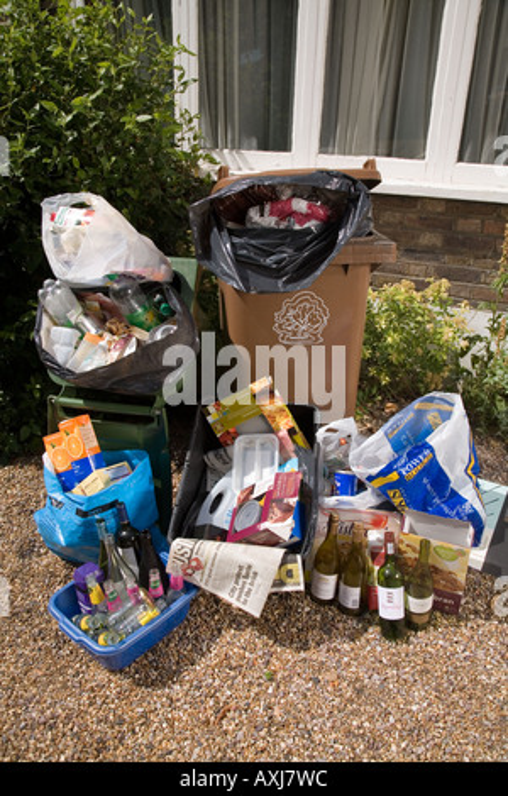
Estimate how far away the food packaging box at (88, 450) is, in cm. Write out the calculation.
Endpoints: (67, 419), (88, 476)
Real span ≈ 23.3 cm
Span in the image = √((88 − 67)² + (476 − 419)²) = 61 px
Focal length ≈ 540 px
Depth = focal length × real span ÷ span in the image = 540 × 23.3 ÷ 61 = 206.3 cm
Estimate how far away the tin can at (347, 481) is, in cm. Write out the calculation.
Endpoints: (345, 470), (345, 496)
Real span ≈ 10.7 cm
Span in the image = 496 − 470 = 26 px
Depth = focal length × real span ÷ span in the image = 540 × 10.7 ÷ 26 = 222.2 cm
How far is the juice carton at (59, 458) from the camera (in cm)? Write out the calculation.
Endpoints: (50, 434), (70, 490)
Real span ≈ 22.6 cm
Span in the image = √((70 − 50)² + (490 − 434)²) = 59 px
Depth = focal length × real span ÷ span in the image = 540 × 22.6 ÷ 59 = 206.8 cm
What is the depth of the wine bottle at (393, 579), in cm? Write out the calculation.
Endpoints: (389, 532), (392, 639)
Real span ≈ 36.8 cm
Span in the image = √((392 − 389)² + (639 − 532)²) = 107 px
Depth = focal length × real span ÷ span in the image = 540 × 36.8 ÷ 107 = 185.7 cm
